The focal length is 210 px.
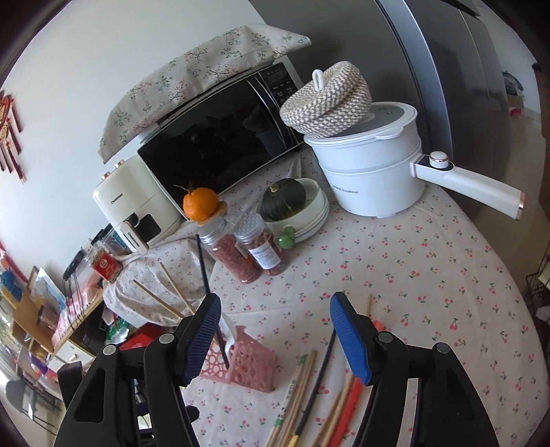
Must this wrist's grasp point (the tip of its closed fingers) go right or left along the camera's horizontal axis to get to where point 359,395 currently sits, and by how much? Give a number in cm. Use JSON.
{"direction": "right", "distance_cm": 10.1}

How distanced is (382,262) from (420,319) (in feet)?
0.400

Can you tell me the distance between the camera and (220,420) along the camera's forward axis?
24.0cm

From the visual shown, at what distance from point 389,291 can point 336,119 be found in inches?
10.85

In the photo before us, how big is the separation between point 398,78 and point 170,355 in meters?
0.599

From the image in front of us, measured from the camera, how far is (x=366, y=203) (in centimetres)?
36.7

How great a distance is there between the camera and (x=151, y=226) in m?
0.581

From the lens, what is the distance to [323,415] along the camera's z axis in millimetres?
197

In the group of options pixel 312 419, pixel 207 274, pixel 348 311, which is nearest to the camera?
pixel 348 311

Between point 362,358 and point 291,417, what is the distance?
23.6 cm

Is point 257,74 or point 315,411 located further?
point 257,74

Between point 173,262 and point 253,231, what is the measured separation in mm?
376

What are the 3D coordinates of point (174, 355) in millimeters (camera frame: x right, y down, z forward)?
(-40, 44, 67)

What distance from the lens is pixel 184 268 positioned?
623mm

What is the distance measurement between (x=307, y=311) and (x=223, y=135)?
0.453m

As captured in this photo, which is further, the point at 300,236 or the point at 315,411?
the point at 300,236

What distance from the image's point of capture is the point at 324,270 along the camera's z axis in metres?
0.373

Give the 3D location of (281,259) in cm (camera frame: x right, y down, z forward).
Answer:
(0.8, 3.3, 40.7)

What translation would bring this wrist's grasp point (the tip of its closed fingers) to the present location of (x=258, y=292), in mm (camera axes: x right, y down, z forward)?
(-37, 63, 282)

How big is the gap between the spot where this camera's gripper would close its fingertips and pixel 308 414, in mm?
206

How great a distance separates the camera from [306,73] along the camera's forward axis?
1.653 feet

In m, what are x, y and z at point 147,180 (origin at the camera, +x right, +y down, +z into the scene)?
(-0.401, -0.191, 0.551)

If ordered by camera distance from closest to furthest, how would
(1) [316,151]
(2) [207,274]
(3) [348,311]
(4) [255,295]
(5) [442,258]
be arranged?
(3) [348,311] < (5) [442,258] < (1) [316,151] < (4) [255,295] < (2) [207,274]

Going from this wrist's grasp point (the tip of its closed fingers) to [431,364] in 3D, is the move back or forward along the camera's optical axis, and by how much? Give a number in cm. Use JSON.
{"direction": "back", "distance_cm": 7.3}

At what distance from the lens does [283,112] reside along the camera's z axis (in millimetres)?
319

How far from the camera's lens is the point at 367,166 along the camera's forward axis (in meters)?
0.308

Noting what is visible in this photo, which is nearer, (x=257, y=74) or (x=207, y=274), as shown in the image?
(x=257, y=74)
